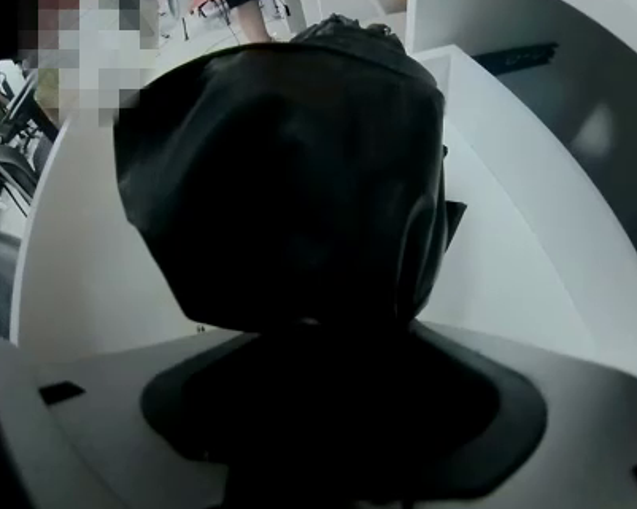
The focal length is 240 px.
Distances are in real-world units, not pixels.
- straight-line distance the point at column 505, row 11 to the point at column 143, row 183: 36.9 cm
- the point at column 510, row 75/the point at column 143, row 183 farther from lens: the point at column 510, row 75
- 3D dist the point at column 467, row 169 to the point at column 159, row 143: 25.9 cm
- camera depth of the point at column 505, row 11: 13.9 cm
